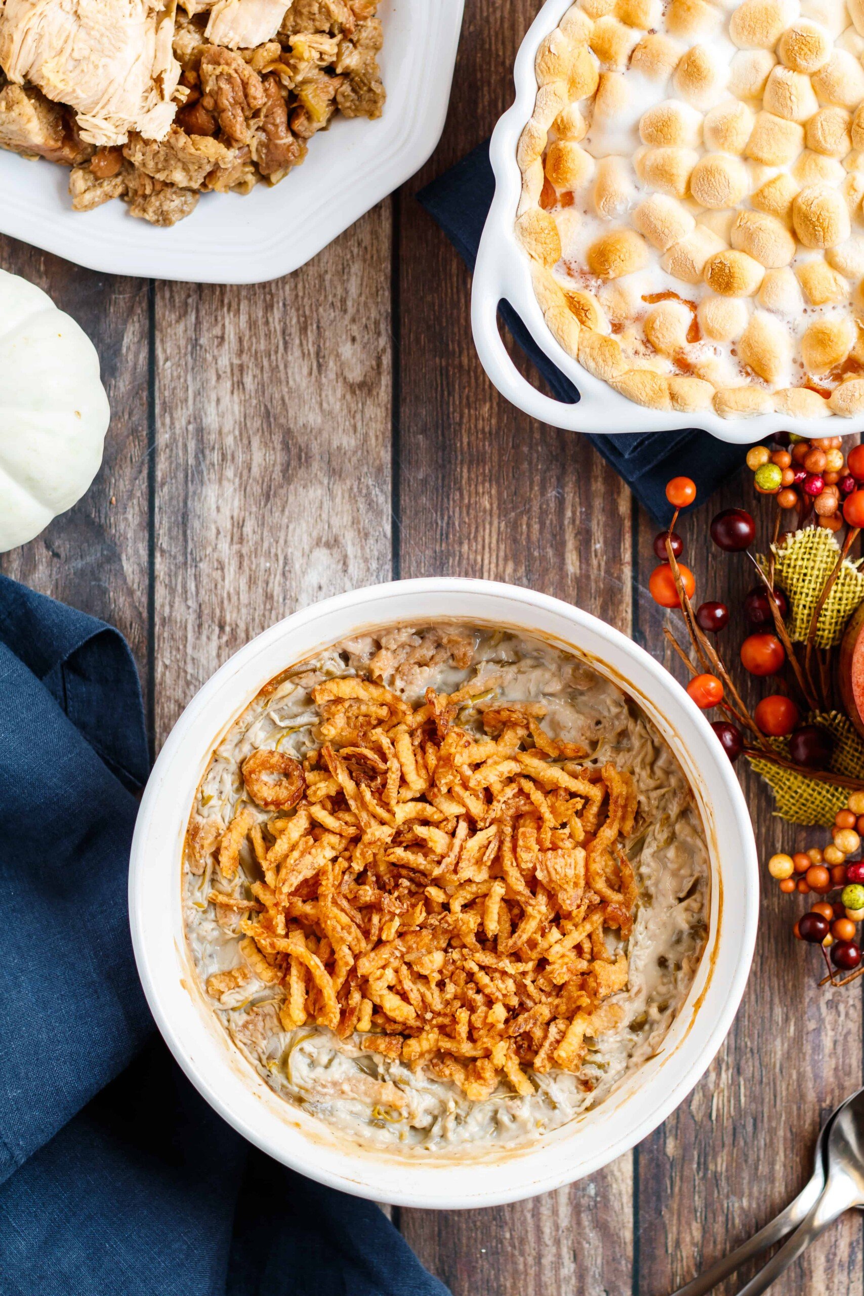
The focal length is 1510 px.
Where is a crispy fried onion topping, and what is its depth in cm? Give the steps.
Pixel: (439, 884)
Edges: (245, 764), (622, 1012)
Size in the image = sqrt((622 - 245)**2 + (1012 - 764)**2) = 451 px
Real size ~ 16.1 cm
Distance = focal length * real size / size in the image = 1510 * 16.1 / 451 = 53.9 cm
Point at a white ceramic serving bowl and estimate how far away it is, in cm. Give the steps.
Pixel: (415, 1164)
Edges: (135, 838), (746, 977)
Size in the image = sqrt((746 - 135)**2 + (977 - 838)**2) = 627 px
Real size ~ 21.1 cm
Distance = focal length * real size / size in the image = 1510 * 21.1 / 627 = 50.8 cm
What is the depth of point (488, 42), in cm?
57.8
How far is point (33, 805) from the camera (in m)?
0.559
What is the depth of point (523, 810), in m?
0.544
